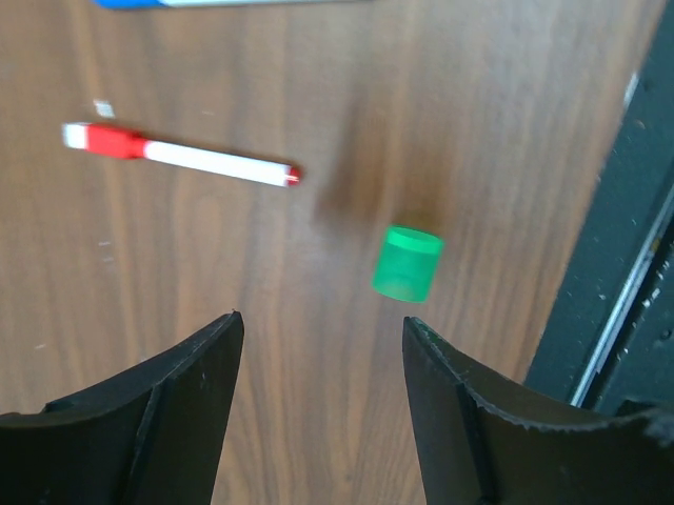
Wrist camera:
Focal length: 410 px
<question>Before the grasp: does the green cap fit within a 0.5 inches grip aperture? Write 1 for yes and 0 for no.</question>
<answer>0</answer>
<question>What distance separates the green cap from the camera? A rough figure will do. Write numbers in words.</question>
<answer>seven inches</answer>
